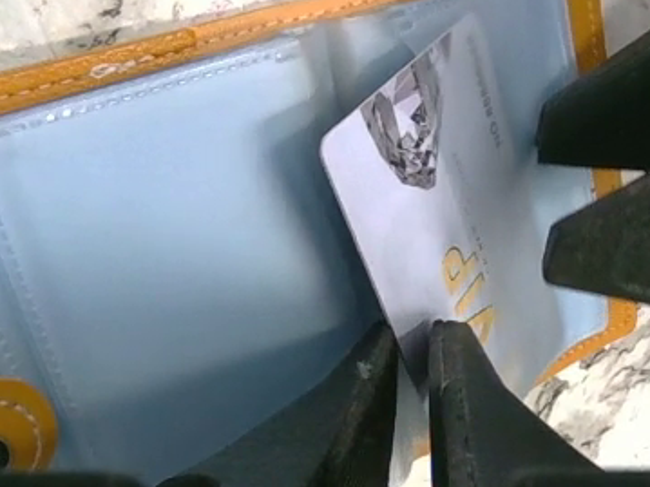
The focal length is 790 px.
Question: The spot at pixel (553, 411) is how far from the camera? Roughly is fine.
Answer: 21 cm

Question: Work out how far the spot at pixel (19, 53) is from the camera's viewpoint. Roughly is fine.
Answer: 12 cm

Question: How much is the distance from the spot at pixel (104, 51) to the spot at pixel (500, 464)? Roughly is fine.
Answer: 9 cm

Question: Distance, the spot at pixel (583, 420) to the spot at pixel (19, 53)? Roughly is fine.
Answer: 17 cm

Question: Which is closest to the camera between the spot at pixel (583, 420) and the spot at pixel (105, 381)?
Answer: the spot at pixel (105, 381)

